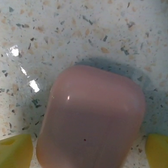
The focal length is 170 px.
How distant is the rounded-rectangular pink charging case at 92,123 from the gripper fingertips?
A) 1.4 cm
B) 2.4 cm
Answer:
B) 2.4 cm
